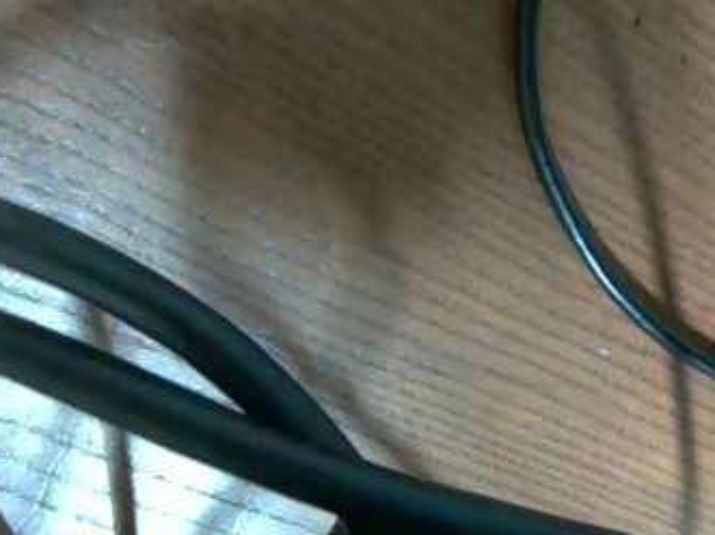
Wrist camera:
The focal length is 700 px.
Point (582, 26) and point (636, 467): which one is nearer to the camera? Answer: Point (582, 26).
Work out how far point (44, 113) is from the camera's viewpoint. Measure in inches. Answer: 4.9 inches.
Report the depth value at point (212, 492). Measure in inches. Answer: 5.9 inches.
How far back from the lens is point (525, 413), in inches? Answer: 6.2 inches.
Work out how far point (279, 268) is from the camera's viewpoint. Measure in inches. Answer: 5.5 inches.
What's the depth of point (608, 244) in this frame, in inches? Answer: 5.9 inches.
